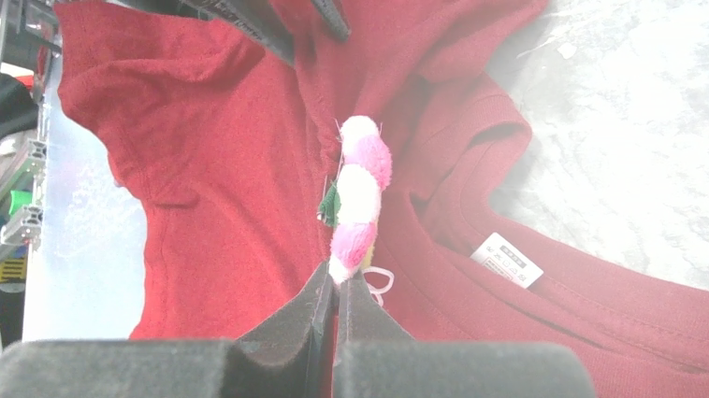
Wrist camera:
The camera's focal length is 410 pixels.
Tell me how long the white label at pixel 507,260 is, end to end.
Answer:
26 mm
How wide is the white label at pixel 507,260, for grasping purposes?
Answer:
13 mm
